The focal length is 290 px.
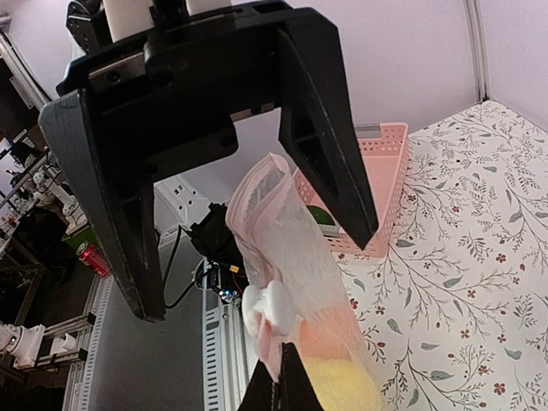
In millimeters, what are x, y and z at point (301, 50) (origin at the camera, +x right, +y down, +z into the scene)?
(9, -53, 91)

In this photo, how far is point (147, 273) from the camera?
3.38 inches

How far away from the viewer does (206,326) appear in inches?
19.87

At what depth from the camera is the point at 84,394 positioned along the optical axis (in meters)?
0.479

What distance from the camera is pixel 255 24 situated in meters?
0.091

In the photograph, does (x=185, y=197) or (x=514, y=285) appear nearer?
(x=514, y=285)

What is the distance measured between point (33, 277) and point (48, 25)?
3652 mm

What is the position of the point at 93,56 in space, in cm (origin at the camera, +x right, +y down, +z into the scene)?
(-7.0, -5.7, 8.8)

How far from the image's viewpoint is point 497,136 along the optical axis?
1.685 feet

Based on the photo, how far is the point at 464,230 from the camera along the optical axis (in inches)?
16.34

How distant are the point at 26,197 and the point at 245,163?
352.8cm

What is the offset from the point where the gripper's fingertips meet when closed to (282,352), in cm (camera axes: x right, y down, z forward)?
(0.1, -0.7, -1.1)

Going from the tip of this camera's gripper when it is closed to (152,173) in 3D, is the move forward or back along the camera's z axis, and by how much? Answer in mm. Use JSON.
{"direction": "forward", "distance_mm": 39}

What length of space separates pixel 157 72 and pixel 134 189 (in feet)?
0.157

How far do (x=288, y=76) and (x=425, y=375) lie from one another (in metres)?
0.381

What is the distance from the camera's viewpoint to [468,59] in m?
0.597

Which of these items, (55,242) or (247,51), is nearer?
(247,51)

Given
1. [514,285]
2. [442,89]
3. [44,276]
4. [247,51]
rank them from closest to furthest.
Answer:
[247,51] < [514,285] < [442,89] < [44,276]

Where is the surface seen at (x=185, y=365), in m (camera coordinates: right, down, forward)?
(-0.163, 0.292, 0.459)

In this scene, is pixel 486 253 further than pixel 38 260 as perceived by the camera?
No

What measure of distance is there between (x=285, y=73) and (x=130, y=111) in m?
0.064

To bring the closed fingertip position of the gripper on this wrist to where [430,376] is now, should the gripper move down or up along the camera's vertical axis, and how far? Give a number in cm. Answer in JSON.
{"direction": "down", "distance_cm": 16.9}

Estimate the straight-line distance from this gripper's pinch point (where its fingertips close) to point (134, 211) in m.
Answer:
0.079

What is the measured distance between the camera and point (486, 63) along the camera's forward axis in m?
0.574

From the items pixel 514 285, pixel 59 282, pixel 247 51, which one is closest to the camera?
pixel 247 51

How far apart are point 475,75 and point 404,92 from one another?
0.812 feet

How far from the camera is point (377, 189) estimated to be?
567 millimetres
